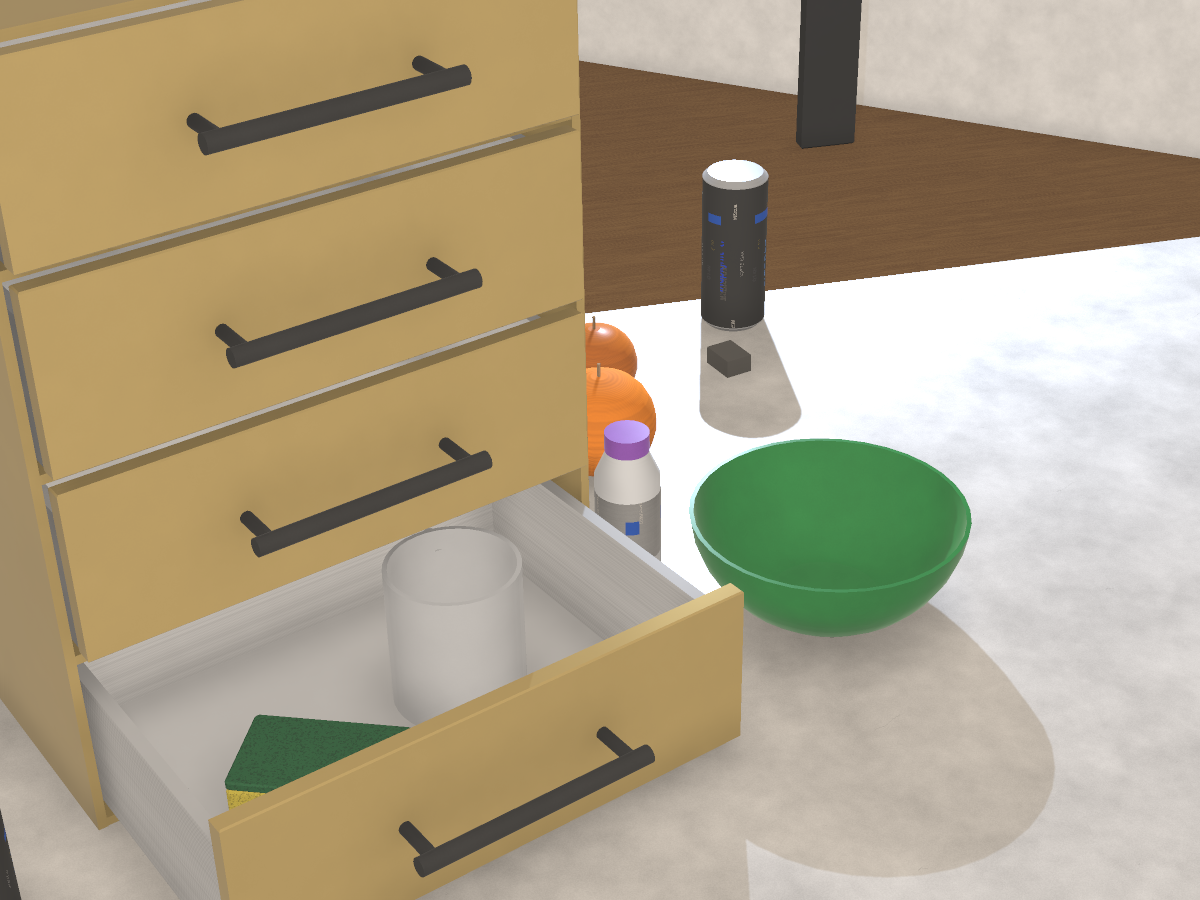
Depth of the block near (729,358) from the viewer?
1.55 meters
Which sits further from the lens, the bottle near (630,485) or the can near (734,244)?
the can
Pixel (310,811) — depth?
0.98 meters
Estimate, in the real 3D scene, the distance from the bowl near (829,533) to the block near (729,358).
0.26 meters
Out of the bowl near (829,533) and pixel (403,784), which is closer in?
pixel (403,784)
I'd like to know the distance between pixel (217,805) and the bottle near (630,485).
0.34 meters
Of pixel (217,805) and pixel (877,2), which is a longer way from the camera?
pixel (877,2)
